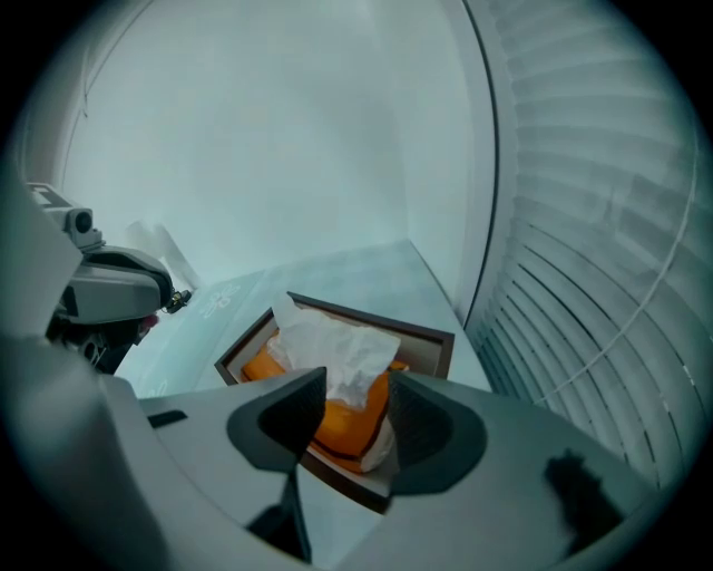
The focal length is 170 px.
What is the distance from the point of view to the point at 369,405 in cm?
10.3

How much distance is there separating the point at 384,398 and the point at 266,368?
0.117 m

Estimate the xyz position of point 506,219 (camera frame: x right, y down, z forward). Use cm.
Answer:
(16.3, -7.1, 14.2)

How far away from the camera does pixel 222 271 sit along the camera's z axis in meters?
0.535

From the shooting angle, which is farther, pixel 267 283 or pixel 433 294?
pixel 267 283

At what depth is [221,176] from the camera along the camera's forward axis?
0.354 m

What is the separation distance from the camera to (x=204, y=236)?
45.3 centimetres

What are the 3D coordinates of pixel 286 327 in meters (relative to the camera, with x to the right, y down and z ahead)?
(-0.068, 0.042, 0.151)

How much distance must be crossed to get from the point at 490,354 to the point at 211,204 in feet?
2.551

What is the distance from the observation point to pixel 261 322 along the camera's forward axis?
0.181 meters

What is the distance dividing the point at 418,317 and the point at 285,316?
0.646ft

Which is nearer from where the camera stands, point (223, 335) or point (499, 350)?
point (499, 350)

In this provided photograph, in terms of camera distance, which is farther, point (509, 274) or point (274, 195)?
point (274, 195)

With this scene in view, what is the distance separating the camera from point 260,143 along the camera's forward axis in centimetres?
31.9

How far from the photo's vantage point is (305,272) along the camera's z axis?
451mm

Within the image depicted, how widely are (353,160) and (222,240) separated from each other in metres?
0.484

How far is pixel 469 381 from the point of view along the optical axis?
0.527 ft

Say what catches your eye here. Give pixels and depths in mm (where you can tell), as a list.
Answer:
- tissue box [429,334]: 125 mm
- white tissue [333,341]
